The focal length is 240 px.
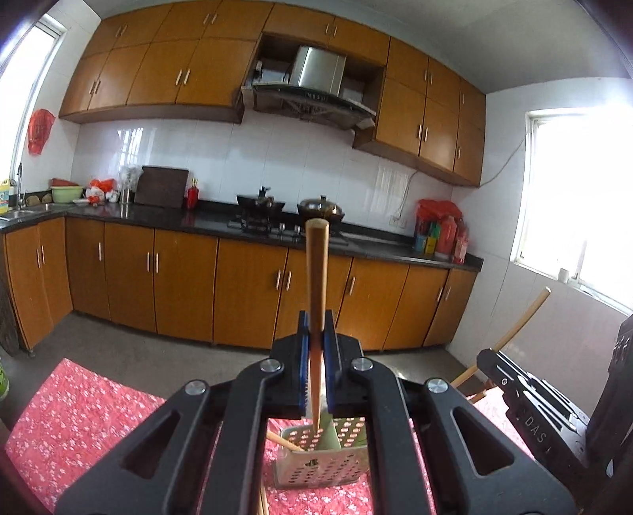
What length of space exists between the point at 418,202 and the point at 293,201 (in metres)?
1.123

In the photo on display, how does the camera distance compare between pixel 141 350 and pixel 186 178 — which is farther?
pixel 186 178

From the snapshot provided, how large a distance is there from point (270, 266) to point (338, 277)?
39.8 centimetres

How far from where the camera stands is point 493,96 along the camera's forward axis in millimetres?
1408

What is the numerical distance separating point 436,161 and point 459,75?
3.153ft

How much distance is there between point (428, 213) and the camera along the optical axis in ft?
6.258

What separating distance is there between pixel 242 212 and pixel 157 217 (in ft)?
1.869

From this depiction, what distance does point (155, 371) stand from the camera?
100.7 cm

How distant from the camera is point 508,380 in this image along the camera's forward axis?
11.8cm

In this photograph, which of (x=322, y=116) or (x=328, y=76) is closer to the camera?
(x=328, y=76)

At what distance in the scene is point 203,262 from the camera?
1.205 m

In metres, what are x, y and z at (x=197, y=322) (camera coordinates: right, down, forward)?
(-0.701, 0.378, 1.291)

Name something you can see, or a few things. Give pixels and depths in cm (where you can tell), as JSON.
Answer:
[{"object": "wooden chopstick", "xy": [317, 277]}, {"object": "perforated metal utensil holder", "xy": [321, 468], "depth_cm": 20.9}]

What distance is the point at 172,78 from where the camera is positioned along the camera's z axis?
1.021 meters

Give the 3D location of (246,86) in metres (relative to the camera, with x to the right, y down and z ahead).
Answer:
(-0.404, -1.007, 1.125)

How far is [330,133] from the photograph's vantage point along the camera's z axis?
1.709 metres

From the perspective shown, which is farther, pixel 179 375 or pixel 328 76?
pixel 328 76

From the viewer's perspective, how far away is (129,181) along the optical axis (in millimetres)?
1354
